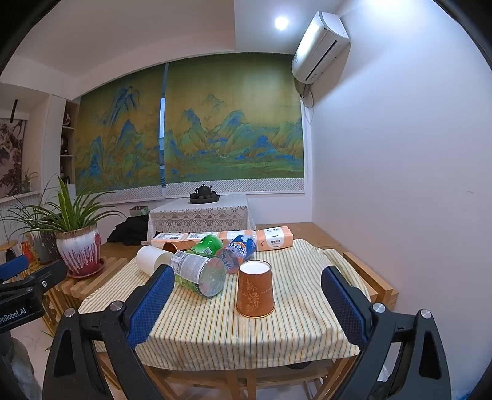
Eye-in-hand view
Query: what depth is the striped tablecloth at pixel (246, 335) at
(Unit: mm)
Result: 251 mm.
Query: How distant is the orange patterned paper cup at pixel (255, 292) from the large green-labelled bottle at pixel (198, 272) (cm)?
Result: 10.8 cm.
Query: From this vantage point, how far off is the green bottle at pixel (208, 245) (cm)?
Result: 49.1 cm.
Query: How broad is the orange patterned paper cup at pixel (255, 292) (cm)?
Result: 6.0 cm.
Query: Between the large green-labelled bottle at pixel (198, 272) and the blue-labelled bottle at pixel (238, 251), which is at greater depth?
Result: The blue-labelled bottle.
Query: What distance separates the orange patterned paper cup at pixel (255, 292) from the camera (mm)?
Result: 290 mm.
